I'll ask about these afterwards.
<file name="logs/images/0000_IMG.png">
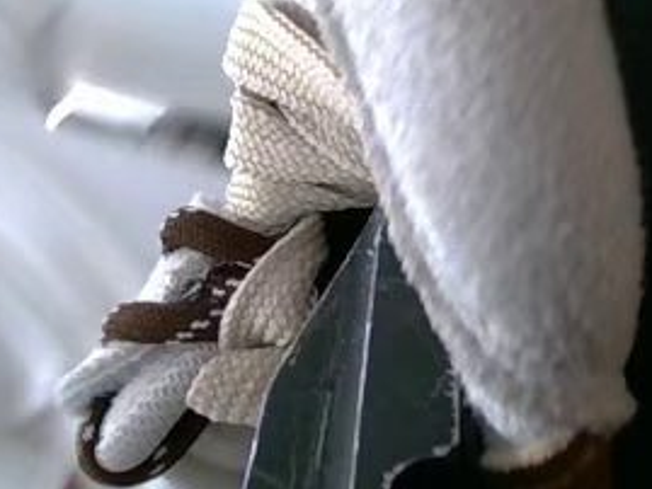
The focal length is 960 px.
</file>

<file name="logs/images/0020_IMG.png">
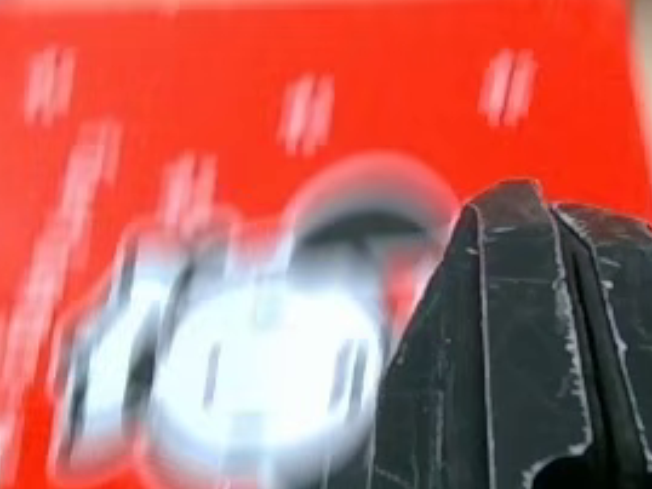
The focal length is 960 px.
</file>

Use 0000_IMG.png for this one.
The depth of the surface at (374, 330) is 7.6 cm.
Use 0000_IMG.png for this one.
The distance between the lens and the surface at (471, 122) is 7.2 cm.
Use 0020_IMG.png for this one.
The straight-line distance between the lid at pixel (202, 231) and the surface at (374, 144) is 3.6 cm.
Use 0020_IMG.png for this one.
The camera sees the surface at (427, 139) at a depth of 18.2 cm.
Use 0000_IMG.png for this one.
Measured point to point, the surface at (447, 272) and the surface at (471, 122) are 1.2 cm apart.
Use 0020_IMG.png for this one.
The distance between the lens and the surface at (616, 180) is 16.6 cm.
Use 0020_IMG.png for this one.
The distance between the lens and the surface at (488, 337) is 6.9 cm.
